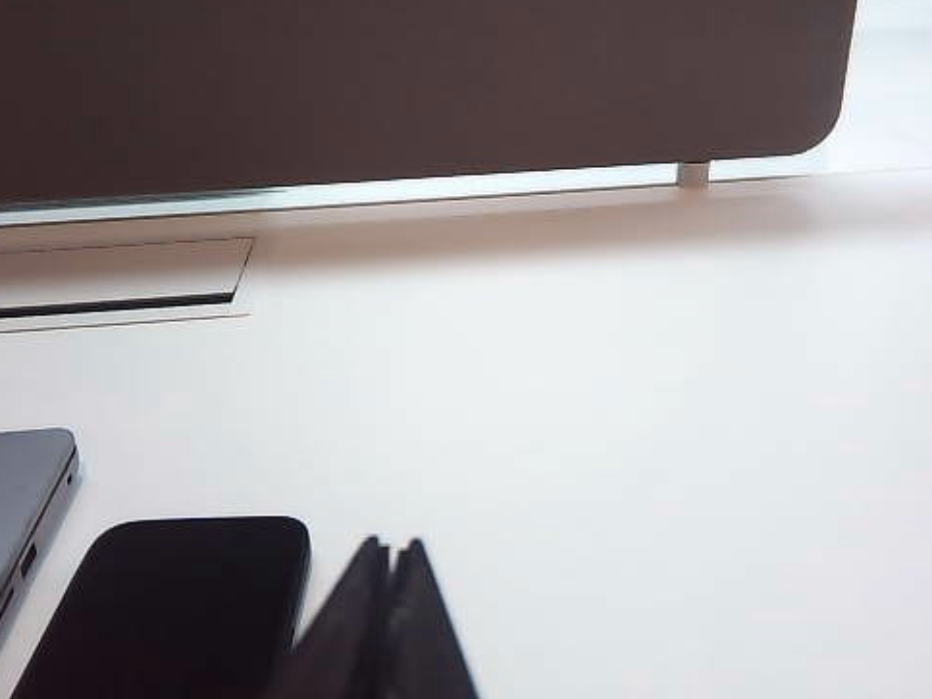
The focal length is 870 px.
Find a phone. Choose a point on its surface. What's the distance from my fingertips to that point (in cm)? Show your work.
Where the fingertips would meet: pixel (397, 576), depth ≈ 9.6 cm
Phone: pixel (180, 609), depth ≈ 29.4 cm
Ahead = object depth - fingertip depth = 29.4 - 9.6 = 19.8 cm
Right of the fingertips ≈ -9.1 cm
Down from the fingertips ≈ 8.8 cm
Distance = √(ahead² + right² + down²) = √(19.8² + (-9.1)² + 8.8²) = 23.5 cm
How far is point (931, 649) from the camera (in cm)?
28.2
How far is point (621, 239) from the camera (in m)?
0.58
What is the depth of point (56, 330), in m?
0.49
